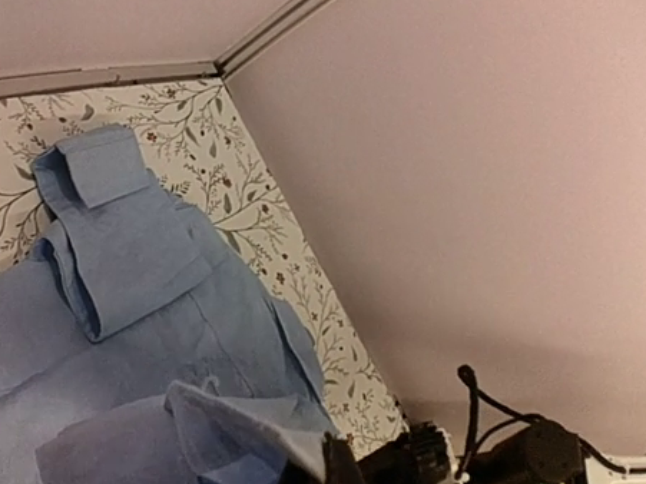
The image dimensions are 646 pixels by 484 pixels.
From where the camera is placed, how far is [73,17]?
15.93 inches

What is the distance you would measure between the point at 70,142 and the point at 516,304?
24.84 inches

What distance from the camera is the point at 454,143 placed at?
669 mm

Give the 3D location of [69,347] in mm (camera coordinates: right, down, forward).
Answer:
(-224, 96, 388)

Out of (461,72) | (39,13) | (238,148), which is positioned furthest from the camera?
(238,148)

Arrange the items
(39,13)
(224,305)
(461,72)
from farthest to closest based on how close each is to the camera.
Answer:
(461,72) → (224,305) → (39,13)

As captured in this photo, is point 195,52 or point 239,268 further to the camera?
point 195,52

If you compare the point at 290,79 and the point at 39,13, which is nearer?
the point at 39,13

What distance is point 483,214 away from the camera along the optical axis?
68.1cm

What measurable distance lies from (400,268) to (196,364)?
0.383 m

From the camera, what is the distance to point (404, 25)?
646 millimetres

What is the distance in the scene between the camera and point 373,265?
78.4 centimetres

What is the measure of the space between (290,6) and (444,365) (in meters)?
0.627

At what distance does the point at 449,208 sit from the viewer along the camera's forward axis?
27.59 inches

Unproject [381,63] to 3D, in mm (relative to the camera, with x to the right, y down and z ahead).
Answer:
(87, -260, 679)

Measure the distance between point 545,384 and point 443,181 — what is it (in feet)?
1.213

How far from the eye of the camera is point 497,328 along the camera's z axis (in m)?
0.722

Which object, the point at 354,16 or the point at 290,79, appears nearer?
the point at 354,16

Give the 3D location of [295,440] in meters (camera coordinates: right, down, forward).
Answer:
(-0.005, 0.037, 0.086)

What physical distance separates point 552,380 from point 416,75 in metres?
0.520

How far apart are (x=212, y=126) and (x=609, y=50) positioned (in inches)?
22.08

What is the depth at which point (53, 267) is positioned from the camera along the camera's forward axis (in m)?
0.400

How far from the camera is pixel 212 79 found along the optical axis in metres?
0.716
